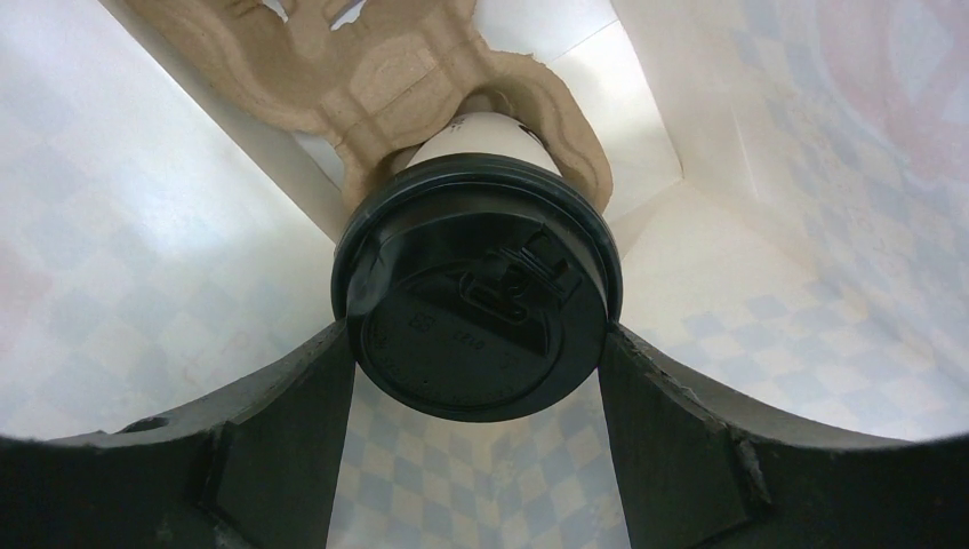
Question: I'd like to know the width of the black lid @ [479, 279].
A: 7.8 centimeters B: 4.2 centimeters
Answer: A

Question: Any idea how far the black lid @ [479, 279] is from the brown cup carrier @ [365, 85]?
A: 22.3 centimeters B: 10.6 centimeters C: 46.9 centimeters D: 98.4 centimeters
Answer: B

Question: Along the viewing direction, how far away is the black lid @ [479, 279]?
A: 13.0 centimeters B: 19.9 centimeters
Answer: A

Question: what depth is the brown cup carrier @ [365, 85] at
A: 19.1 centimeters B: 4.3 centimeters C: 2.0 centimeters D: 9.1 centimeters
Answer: A

